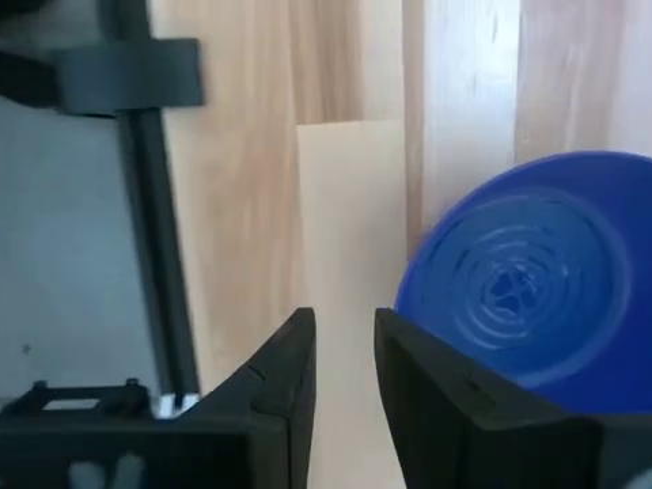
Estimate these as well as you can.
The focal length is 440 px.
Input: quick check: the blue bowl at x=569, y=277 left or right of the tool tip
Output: right
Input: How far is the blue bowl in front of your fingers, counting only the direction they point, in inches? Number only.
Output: 1.8
